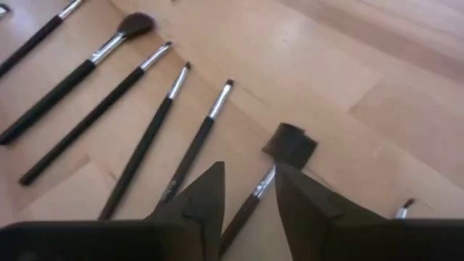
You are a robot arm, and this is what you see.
In the OpenGL convention, where the camera looks down the negative z axis, which object has a z value nearer to zero, the small brush at x=59, y=18 or the thin brush at x=125, y=180?
A) the thin brush
B) the small brush
Answer: A)
Were the photo reflected across its horizontal midline, where would the small brush at x=59, y=18 end up, right or left?
A) right
B) left
Answer: B)
Judged from the camera's view, is the sentence 'the small brush at x=59, y=18 is not on the gripper's left' true or false?
A) false
B) true
Answer: A)
After mirroring the image top-to-bottom, is the thin brush at x=125, y=180 on the left or right side?
A) right
B) left
Answer: B)
